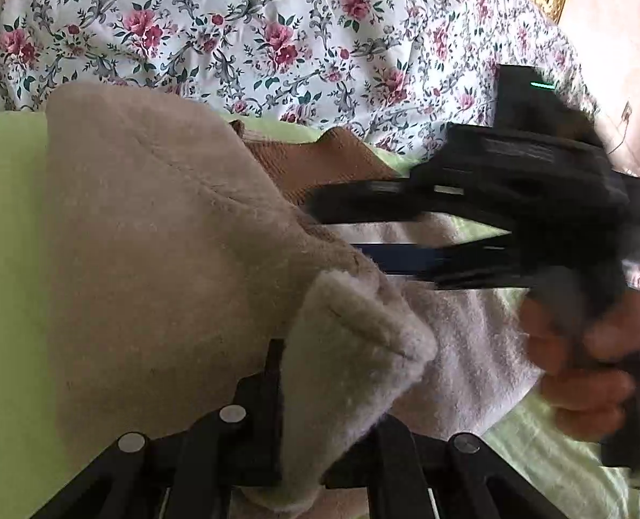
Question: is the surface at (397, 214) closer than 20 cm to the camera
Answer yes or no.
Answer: yes

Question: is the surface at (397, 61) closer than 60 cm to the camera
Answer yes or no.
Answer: yes

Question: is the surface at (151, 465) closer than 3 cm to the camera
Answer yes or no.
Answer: no

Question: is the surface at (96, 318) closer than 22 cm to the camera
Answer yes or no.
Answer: yes

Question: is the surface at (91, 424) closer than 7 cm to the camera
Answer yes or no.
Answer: no

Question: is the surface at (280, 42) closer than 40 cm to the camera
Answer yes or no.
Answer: yes

